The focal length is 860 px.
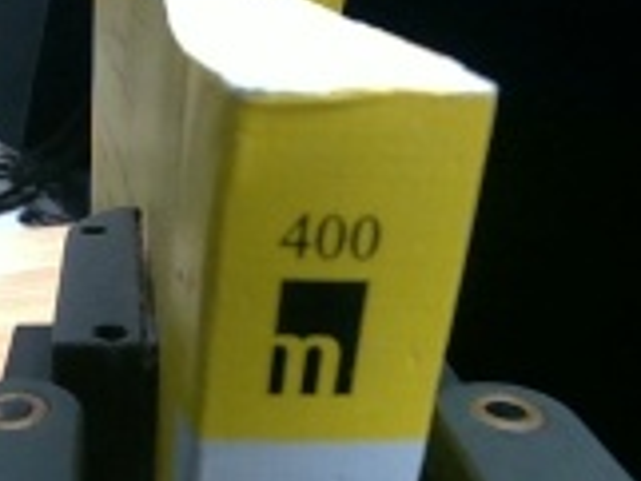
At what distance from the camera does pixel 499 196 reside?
53.42 inches

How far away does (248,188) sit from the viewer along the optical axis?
0.061 m

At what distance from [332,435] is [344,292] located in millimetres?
13

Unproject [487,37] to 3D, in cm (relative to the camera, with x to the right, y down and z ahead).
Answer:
(23.5, -29.4, 134.6)

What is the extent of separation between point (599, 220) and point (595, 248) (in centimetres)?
3.8

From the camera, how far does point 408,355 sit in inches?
2.67

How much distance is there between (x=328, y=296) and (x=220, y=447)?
0.59 inches

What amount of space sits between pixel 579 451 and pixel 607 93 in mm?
1240

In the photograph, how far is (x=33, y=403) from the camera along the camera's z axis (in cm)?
7.5

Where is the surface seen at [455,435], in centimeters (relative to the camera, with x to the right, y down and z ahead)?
(1.1, 1.7, 7.8)

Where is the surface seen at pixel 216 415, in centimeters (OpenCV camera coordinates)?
(-0.8, 1.4, 6.7)

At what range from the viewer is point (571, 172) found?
1.282 m

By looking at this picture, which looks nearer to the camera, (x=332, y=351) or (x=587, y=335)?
(x=332, y=351)

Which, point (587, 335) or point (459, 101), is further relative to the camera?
point (587, 335)

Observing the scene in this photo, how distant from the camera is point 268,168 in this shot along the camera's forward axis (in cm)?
6.1

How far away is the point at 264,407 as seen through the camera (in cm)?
6.7

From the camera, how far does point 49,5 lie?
1736 mm

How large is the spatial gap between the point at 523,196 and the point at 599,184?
10.9cm

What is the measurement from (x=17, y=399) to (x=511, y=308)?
1310mm

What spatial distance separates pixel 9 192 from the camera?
6.350 feet
